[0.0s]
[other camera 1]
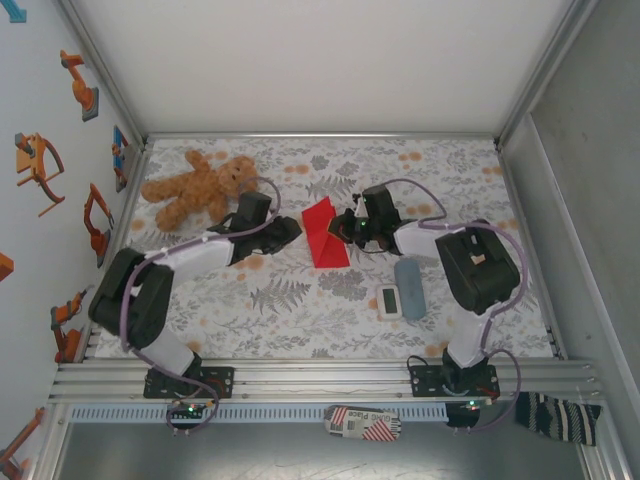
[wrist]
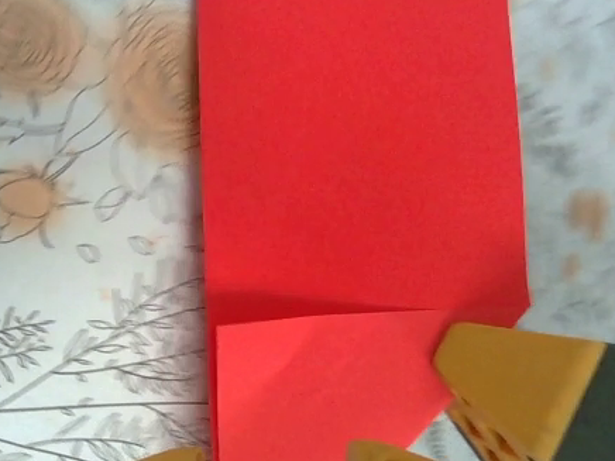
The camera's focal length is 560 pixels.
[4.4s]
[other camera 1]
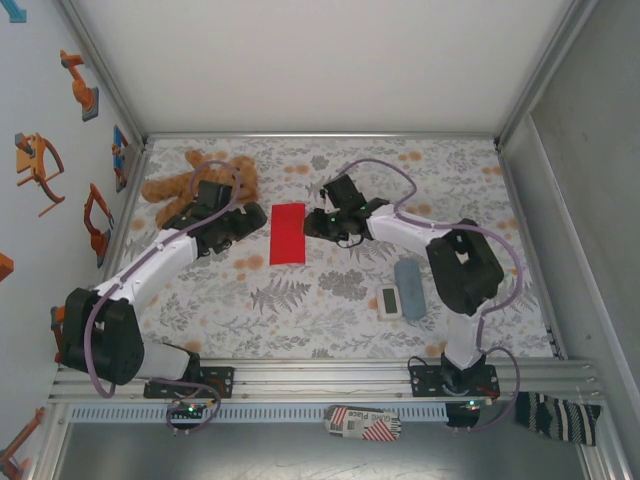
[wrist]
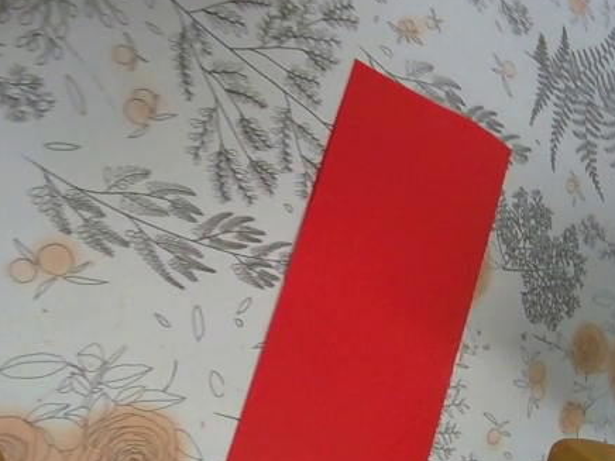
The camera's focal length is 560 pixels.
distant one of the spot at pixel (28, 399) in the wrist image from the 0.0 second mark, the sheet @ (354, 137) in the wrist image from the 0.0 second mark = sheet @ (354, 137) in the wrist image from the 0.0 second mark
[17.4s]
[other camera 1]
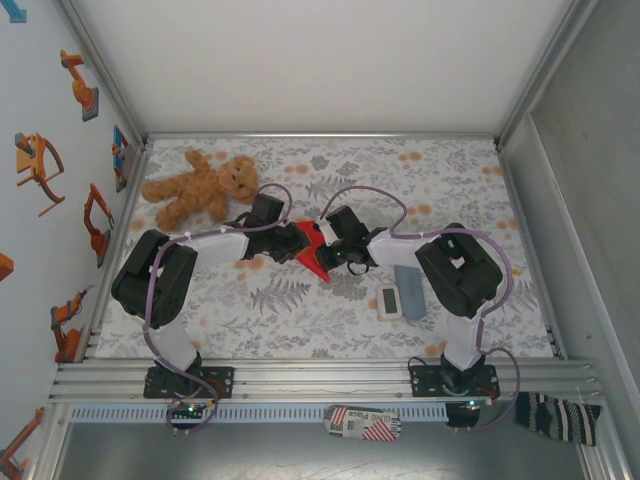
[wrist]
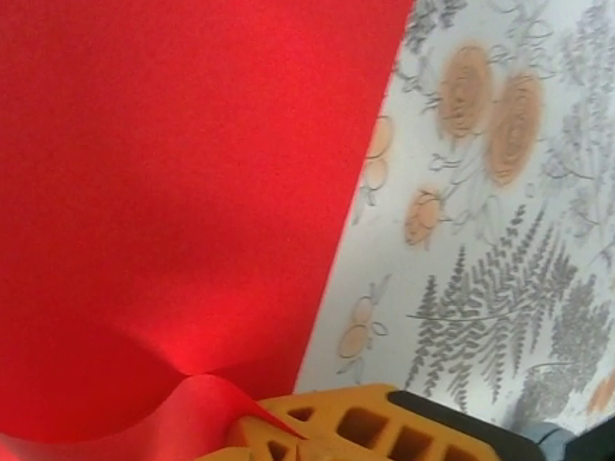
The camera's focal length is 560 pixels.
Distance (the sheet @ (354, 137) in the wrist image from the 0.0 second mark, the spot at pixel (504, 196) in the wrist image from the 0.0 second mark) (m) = 0.050
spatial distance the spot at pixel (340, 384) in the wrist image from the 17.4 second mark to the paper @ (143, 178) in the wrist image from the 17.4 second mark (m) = 0.098
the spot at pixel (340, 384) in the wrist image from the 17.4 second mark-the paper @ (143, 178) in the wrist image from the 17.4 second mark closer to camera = paper @ (143, 178) in the wrist image from the 17.4 second mark
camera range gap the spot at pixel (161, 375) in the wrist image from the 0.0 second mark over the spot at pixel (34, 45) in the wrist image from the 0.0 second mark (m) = 0.030
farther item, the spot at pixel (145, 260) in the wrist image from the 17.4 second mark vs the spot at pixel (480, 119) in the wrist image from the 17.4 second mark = spot at pixel (480, 119) in the wrist image from the 17.4 second mark
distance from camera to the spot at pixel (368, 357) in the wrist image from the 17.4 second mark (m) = 0.178
